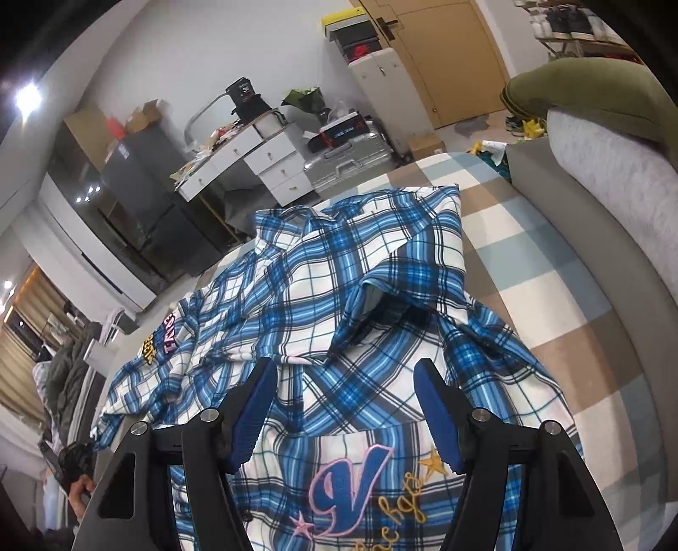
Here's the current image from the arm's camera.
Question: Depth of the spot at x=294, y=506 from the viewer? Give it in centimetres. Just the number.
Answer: 14.0

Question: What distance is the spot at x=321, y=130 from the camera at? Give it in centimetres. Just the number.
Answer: 107.6

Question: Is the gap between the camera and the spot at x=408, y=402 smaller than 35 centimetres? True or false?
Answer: true

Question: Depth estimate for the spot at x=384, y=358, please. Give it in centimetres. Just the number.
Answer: 20.2

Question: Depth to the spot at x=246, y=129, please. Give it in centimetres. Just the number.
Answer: 116.9

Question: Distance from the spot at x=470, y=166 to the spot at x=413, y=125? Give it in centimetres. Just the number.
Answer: 102.4

